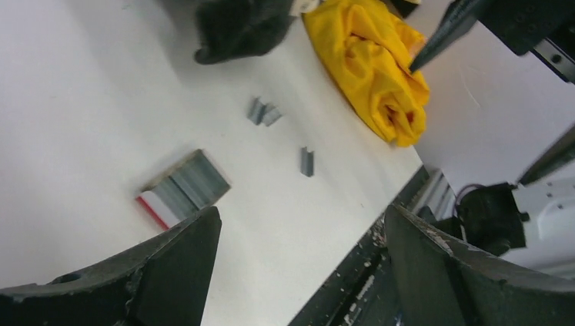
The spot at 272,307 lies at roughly 27.3 cm from the camera.
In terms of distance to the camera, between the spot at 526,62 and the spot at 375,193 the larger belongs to the spot at 526,62.
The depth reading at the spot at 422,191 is 62.2 cm.
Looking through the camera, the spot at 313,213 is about 36.2 cm away.
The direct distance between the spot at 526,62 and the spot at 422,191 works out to 31.6 cm.
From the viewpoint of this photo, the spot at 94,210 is 21.1 cm away.
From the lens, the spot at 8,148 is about 19.4 cm away.
